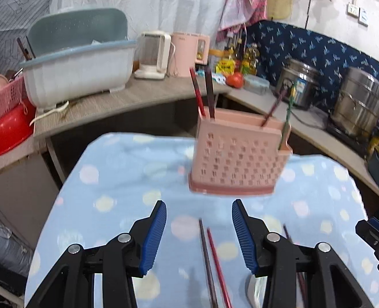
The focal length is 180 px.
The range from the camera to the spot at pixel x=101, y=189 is 31.1 cm.
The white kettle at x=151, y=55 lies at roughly 73.1 cm from the camera.
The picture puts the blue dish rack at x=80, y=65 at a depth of 40.5 cm.
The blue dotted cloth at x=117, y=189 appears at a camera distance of 31.7 cm.
